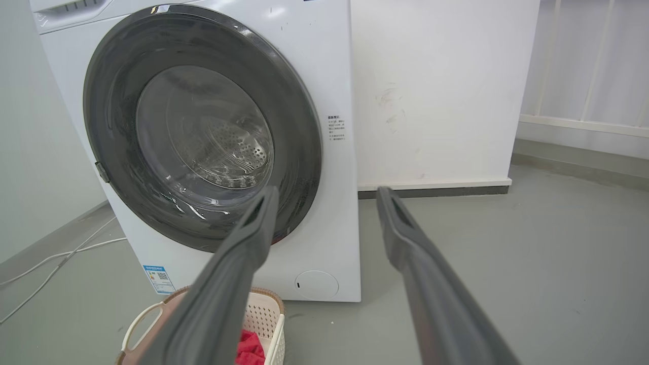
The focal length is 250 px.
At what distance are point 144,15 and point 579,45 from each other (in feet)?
5.674

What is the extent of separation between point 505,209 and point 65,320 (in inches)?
63.03

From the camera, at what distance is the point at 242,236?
0.084 metres

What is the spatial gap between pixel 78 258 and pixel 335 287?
110.9 centimetres

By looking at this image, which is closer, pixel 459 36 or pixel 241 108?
pixel 241 108

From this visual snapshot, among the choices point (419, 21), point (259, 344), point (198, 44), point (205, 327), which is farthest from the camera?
point (419, 21)

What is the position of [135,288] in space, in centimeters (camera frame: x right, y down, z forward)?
(-62.9, 36.5, 82.2)

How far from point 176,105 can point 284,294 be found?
0.536m

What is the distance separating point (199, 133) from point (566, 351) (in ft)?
3.109

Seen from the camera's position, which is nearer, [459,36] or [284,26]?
[284,26]

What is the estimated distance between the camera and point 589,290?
0.635 m

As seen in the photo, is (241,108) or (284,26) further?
(241,108)

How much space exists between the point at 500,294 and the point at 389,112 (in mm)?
735

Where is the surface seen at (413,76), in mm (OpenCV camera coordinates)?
(357, -406, 968)

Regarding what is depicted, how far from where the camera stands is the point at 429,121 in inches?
40.53

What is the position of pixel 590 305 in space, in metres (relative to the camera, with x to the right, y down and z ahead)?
(0.693, 0.323, 0.599)

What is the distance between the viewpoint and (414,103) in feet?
3.308

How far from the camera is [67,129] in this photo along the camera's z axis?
110.2 cm

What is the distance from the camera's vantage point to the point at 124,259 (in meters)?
0.974

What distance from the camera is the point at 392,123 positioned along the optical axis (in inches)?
41.58

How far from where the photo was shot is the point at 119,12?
0.423m

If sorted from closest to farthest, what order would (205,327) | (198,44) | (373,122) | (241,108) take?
(205,327) < (198,44) < (241,108) < (373,122)

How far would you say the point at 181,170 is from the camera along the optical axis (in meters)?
0.605
